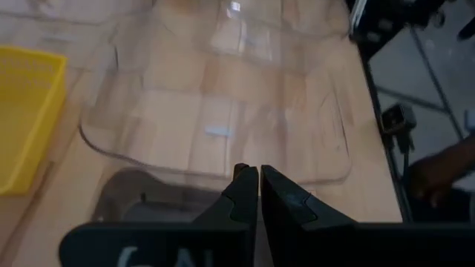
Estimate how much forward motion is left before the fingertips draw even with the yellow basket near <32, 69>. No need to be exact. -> roughly 17 centimeters
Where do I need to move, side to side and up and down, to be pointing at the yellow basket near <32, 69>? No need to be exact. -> left by 24 centimeters / up by 4 centimeters
